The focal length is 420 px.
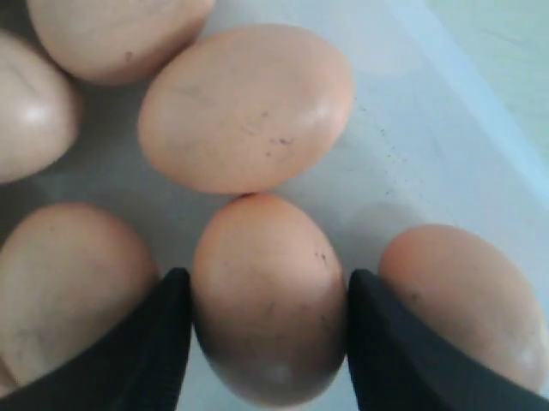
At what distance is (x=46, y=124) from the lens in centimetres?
10.5

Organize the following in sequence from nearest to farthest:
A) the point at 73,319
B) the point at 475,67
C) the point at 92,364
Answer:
the point at 92,364 → the point at 73,319 → the point at 475,67

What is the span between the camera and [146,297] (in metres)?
0.099

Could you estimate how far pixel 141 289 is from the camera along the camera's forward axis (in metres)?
0.100

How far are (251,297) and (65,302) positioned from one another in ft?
0.134

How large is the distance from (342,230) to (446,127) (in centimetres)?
5.0

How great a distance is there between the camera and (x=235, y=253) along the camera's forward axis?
0.326 feet

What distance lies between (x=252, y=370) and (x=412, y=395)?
0.115 feet

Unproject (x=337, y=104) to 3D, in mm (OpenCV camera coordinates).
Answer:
(15, -20, 101)

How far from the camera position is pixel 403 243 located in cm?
12.2

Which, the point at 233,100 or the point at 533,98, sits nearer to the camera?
the point at 233,100

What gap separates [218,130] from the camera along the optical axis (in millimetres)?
99

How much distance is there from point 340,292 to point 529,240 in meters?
0.089

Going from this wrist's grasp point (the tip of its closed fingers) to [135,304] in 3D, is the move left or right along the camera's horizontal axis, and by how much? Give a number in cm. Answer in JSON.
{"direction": "left", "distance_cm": 3.1}

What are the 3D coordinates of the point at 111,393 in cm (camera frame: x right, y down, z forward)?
(-2.4, 3.1, 6.4)

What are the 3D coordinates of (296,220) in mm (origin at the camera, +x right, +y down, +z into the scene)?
(6, 8, 106)

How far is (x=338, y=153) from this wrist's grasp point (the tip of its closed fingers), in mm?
55

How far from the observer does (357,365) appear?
0.108 metres

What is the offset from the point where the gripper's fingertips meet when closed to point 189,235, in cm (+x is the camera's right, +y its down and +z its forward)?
(-2.9, -1.5, 2.7)

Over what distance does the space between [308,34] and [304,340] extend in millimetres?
73

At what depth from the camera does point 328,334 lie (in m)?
0.096

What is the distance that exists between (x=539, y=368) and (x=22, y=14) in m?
0.166

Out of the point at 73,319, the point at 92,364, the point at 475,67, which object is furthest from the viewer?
the point at 475,67

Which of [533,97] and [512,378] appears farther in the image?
[533,97]

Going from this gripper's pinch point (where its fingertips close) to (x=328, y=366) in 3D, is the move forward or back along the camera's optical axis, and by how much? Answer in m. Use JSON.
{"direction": "back", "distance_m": 0.023}

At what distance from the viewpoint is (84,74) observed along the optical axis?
108mm

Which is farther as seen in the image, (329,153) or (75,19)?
(329,153)
